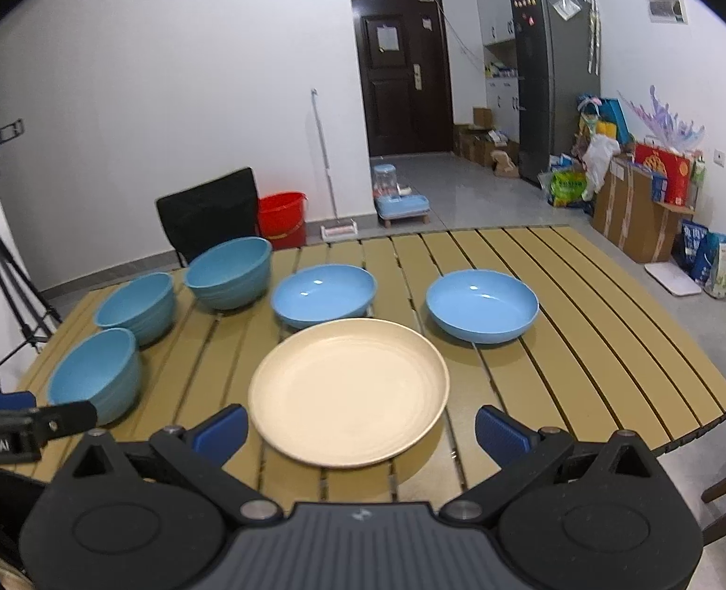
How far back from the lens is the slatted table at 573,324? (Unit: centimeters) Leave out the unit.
39.1
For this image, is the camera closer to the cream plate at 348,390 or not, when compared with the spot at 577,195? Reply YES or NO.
YES
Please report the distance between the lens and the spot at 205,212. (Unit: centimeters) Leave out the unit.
106.1
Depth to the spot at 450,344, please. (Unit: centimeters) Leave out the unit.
39.2
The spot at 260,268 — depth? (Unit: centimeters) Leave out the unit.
47.7
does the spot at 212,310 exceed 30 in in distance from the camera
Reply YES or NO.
NO
